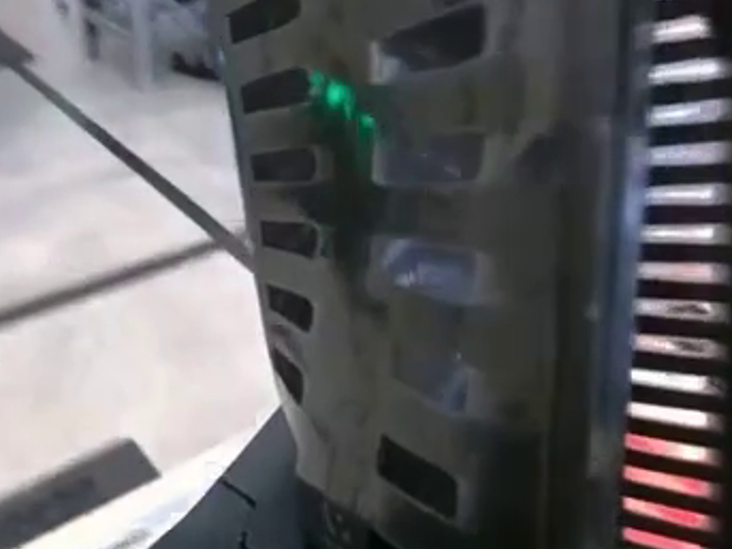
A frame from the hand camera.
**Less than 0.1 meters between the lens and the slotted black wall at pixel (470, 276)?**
Yes

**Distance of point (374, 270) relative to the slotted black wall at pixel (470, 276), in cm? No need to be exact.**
1 centimeter

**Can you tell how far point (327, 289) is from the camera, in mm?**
69 millimeters

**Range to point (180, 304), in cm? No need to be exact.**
202 centimeters

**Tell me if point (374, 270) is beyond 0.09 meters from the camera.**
No

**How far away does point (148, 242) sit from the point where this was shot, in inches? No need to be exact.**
90 inches

